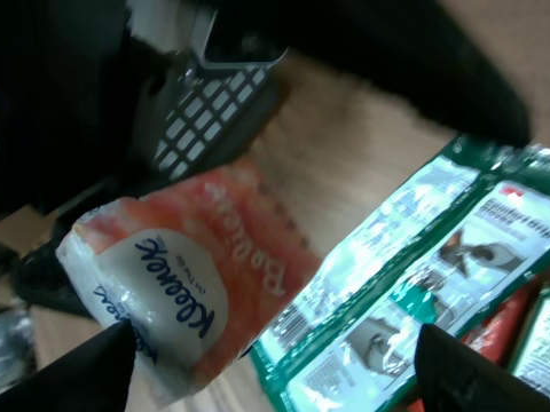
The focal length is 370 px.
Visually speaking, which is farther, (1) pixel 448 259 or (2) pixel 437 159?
(2) pixel 437 159

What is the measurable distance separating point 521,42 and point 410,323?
32.7cm

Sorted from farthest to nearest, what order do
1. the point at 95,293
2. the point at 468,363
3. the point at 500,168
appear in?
the point at 500,168, the point at 95,293, the point at 468,363

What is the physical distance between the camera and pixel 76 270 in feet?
0.303

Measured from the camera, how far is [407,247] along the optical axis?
30.6 centimetres

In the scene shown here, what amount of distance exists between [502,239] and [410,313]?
8.4cm

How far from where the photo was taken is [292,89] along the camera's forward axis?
562 mm

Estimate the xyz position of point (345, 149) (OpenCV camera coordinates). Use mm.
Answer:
(82, -66, 431)

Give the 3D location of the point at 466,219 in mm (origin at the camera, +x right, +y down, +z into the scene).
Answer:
(150, 10, 289)

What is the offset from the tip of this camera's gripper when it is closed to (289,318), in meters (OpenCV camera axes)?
(0.013, 0.064, 0.230)

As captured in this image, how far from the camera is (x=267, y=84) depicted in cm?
54.1

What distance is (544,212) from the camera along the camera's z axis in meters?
0.261

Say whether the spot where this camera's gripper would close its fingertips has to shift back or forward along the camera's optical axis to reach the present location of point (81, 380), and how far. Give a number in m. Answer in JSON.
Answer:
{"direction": "back", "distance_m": 0.025}

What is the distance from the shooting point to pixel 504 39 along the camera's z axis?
40.3 centimetres

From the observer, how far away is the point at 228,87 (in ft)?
1.634

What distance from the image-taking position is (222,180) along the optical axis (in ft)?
0.366

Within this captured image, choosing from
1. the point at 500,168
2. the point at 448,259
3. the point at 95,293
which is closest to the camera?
the point at 95,293

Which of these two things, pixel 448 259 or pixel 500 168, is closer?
pixel 448 259

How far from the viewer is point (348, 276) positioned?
1.053 feet

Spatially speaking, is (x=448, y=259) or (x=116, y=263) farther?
(x=448, y=259)

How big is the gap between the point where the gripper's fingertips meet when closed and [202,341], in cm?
1.8

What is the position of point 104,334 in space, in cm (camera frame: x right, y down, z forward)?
(-3.8, 2.8, 8.2)

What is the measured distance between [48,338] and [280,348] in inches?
15.55

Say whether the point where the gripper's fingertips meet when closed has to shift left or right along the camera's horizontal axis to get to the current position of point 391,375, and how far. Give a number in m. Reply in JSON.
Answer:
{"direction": "right", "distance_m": 0.081}

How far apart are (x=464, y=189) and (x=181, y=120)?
0.333 m

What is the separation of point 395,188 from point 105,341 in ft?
1.073
